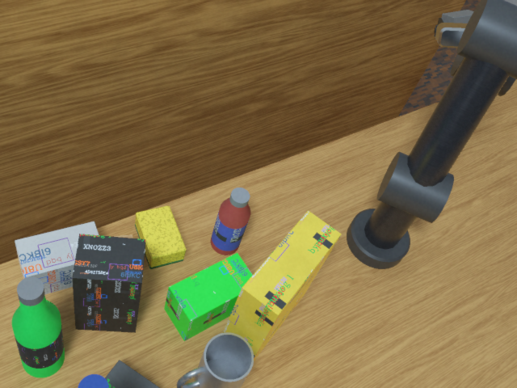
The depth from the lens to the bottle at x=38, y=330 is 0.779m.
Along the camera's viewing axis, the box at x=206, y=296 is 0.940m out.
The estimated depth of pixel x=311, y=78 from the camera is 1.717m.
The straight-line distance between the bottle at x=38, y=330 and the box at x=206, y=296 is 0.255m.
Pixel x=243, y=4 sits 1.326m from the camera.
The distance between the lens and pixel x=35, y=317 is 0.763m.
